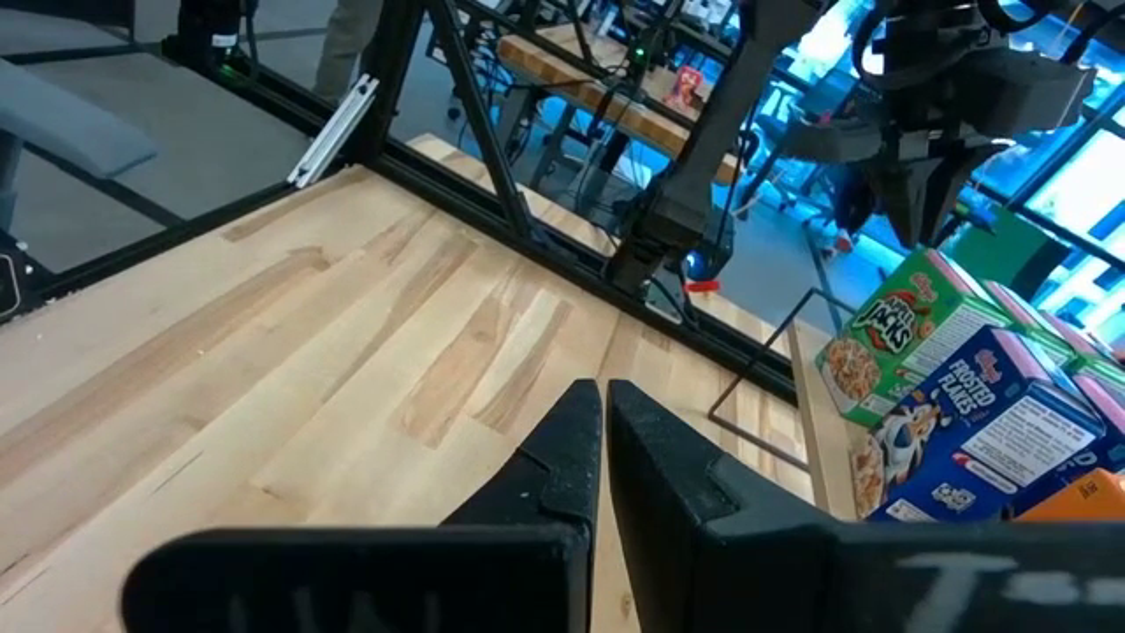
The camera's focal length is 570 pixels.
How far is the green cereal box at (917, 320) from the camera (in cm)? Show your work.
Physical span ≈ 12.8 cm
Endpoints: (828, 389), (972, 280)
Span in pixels = √((972 − 828)² + (389 − 280)²) = 181 px
Depth = focal length × physical span ÷ span in pixels = 570 × 12.8 ÷ 181 = 40.3 cm
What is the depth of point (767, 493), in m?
0.065
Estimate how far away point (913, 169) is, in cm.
37.6
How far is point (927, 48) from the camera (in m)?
0.353
